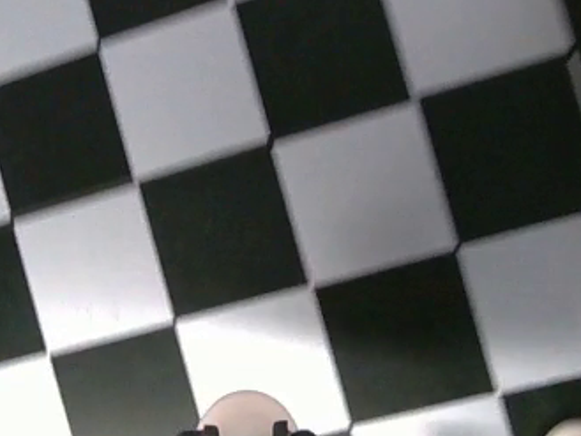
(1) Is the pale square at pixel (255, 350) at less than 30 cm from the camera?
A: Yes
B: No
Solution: A
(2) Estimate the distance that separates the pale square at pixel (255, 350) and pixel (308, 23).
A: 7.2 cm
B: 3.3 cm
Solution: A
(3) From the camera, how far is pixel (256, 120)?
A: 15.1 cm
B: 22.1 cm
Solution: A
